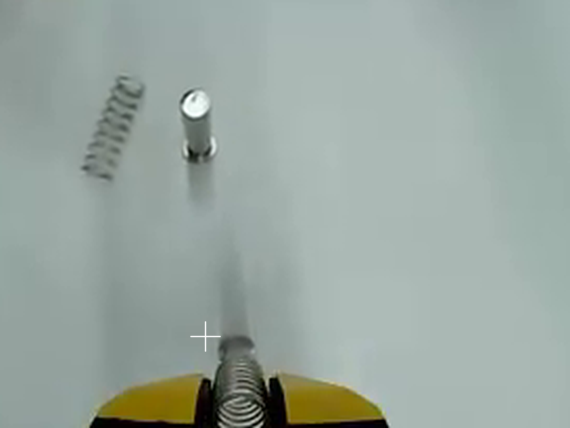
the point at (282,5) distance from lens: 24.0 centimeters
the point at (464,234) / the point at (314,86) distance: 11.6 centimeters
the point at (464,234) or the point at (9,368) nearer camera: the point at (9,368)
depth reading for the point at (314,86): 23.3 centimeters
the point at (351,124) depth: 23.3 centimeters
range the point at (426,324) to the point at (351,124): 11.3 centimeters
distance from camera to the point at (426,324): 22.0 centimeters
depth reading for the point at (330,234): 22.0 centimeters
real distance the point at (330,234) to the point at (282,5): 13.5 centimeters
